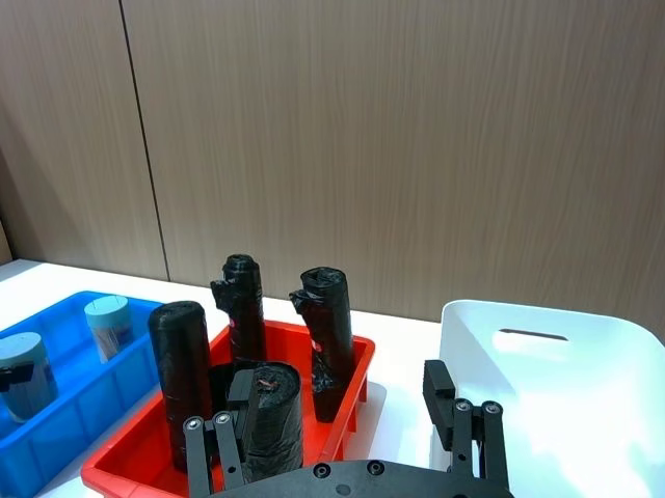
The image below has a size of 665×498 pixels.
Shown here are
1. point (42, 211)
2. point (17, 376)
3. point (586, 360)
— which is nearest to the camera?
point (17, 376)

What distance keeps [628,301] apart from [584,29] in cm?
33.8

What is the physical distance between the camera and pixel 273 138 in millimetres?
599

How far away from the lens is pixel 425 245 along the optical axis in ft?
1.921

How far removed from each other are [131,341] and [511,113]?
552mm

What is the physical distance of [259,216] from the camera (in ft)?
2.135

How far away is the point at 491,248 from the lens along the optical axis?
558 millimetres

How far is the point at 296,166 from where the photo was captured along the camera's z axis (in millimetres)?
603

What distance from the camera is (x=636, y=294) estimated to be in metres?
0.520

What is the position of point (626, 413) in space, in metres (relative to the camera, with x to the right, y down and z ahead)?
(0.289, 0.161, 0.396)

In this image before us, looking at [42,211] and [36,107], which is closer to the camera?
[36,107]

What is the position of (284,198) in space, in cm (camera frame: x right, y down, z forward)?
(-7.1, -7.8, 62.7)

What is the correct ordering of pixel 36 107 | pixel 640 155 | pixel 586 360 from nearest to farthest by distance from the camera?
1. pixel 586 360
2. pixel 640 155
3. pixel 36 107

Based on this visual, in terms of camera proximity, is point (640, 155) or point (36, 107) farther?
point (36, 107)

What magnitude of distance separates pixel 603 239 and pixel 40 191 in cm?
93.6

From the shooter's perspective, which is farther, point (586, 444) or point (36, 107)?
point (36, 107)

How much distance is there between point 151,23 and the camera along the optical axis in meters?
0.588

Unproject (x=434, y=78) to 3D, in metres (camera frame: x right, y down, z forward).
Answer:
(0.130, -0.213, 0.505)

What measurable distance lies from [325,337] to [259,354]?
105 mm

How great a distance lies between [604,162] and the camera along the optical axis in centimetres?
47.9

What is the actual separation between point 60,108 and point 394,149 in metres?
0.569

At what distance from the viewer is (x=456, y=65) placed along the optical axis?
49.3cm

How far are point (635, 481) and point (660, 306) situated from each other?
260mm
